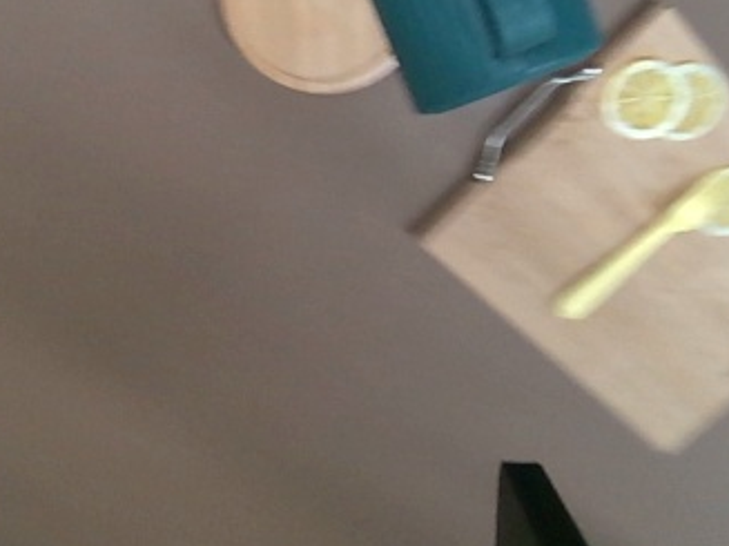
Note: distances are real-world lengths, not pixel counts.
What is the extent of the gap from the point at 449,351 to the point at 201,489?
0.764 feet

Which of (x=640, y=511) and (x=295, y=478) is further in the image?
(x=640, y=511)

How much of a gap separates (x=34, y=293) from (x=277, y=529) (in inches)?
11.87

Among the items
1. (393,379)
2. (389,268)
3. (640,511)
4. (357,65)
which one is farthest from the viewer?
(640,511)

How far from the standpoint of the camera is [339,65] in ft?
1.856

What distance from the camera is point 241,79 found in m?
0.566

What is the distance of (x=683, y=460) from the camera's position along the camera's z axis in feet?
2.715

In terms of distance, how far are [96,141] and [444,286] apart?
0.285m

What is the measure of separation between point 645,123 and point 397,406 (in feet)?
0.968

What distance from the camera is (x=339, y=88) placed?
574mm

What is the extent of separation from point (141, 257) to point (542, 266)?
301 mm

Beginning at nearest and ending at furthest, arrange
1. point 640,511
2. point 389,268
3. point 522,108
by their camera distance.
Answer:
point 522,108 < point 389,268 < point 640,511

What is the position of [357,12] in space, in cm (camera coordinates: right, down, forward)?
(-0.4, -17.0, 55.1)

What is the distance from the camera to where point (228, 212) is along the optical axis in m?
0.611

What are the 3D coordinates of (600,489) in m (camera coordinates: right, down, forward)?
(0.212, 0.193, 0.823)

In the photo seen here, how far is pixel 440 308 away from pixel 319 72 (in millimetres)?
221

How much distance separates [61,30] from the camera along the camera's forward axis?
52.4 cm

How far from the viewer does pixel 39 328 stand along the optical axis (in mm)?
622

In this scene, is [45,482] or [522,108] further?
[45,482]

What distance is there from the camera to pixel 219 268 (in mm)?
630

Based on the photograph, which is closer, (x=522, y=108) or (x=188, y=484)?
(x=522, y=108)

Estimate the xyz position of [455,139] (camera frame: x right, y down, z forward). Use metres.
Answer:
(0.065, -0.097, 0.623)

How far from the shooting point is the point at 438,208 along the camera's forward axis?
2.119 feet
